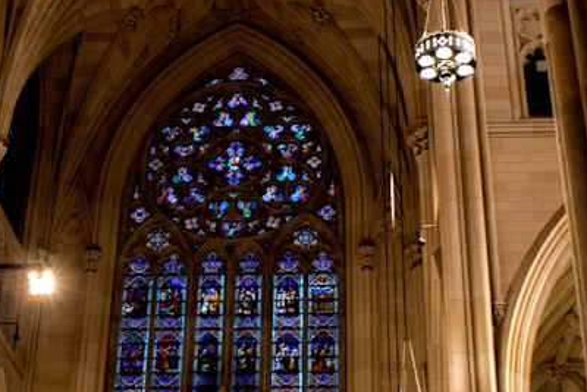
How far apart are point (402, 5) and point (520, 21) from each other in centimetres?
524

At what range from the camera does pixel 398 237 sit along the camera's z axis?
26.1m

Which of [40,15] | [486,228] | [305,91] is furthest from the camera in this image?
[305,91]

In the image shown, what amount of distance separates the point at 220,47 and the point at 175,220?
430 cm

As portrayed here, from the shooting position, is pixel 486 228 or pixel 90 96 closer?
pixel 486 228

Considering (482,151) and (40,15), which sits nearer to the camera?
(482,151)

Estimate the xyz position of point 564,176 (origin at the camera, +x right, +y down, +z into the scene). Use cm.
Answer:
(209, -15, 951)

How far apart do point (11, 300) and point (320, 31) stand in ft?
28.7

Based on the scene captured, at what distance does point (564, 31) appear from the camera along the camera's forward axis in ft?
32.6

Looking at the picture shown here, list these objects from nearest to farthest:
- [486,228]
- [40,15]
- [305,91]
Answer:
[486,228]
[40,15]
[305,91]

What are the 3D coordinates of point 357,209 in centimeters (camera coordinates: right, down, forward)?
(139, 28, 2680)

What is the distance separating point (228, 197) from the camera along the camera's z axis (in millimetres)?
27427

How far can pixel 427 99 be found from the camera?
21.6m

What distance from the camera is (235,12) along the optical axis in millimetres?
28164

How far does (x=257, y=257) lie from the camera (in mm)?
26628

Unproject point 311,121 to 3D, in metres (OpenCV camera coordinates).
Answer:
(0.42, -1.71, 28.08)

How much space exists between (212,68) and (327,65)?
286 centimetres

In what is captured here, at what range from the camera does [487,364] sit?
14996 millimetres

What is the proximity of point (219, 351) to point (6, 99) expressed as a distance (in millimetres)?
6856

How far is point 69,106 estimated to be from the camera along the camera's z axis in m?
27.4

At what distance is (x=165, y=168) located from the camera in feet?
91.8

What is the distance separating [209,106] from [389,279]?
6.23m

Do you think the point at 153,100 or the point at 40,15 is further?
the point at 153,100
